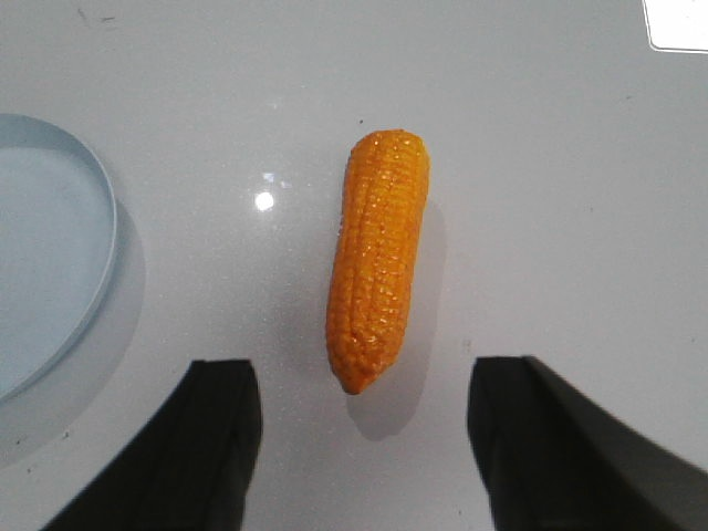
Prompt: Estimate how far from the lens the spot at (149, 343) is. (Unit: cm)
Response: 28.3

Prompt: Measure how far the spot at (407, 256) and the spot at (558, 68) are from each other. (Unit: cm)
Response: 18.5

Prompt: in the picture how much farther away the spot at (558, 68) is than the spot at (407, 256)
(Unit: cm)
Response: 9.4

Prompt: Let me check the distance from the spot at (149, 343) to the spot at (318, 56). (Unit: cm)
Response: 21.0

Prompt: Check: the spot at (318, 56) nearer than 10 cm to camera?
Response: no

